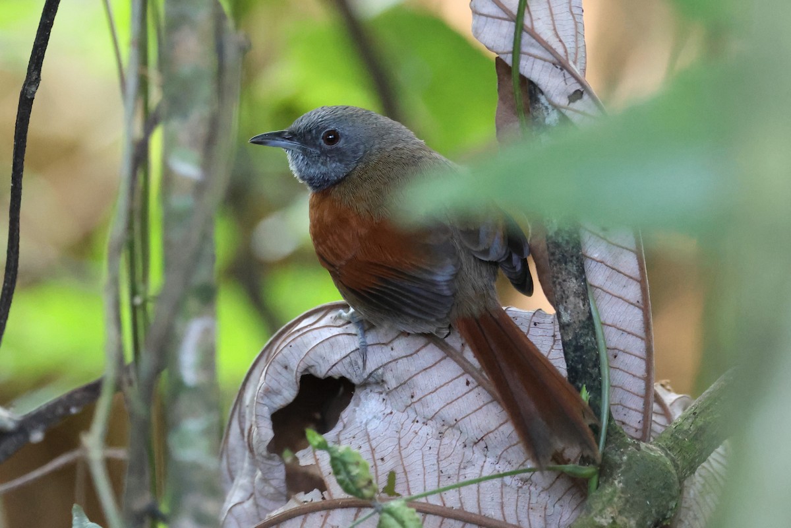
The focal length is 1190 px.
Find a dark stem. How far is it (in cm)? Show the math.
Location: (568, 279)
Edges: (532, 82), (596, 412)
Apparent span = √((596 - 532)² + (412 - 82)²) = 336 px
Real span ≈ 7.4 cm
Depth = focal length · real span / apparent span = 1190 · 7.4 / 336 = 26.2 cm
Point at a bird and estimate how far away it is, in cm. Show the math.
Location: (426, 264)
Edges: (300, 119), (594, 457)
Apparent span = √((594 - 300)² + (457 - 119)²) = 448 px
Real span ≈ 12.6 cm
Depth = focal length · real span / apparent span = 1190 · 12.6 / 448 = 33.5 cm
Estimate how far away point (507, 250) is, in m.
0.329
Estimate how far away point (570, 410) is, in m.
0.263
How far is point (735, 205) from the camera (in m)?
0.132
